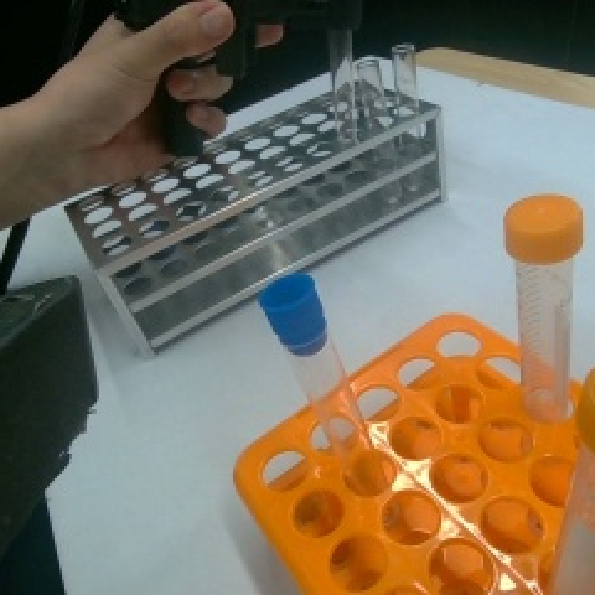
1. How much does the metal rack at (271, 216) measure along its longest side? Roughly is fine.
0.24 m
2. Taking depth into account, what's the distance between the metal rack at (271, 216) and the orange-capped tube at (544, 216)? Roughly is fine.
0.22 m
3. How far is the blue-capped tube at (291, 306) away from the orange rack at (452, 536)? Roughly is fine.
0.09 m
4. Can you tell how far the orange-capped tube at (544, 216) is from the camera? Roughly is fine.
0.15 m
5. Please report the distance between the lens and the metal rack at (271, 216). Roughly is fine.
0.35 m
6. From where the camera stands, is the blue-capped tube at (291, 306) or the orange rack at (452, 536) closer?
the blue-capped tube
